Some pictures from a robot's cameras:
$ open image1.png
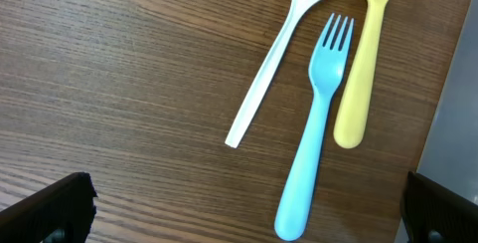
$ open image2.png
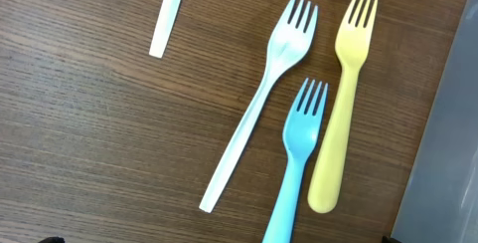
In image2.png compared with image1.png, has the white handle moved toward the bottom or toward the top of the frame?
toward the bottom
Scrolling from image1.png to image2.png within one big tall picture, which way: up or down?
up
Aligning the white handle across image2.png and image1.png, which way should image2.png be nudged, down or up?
up
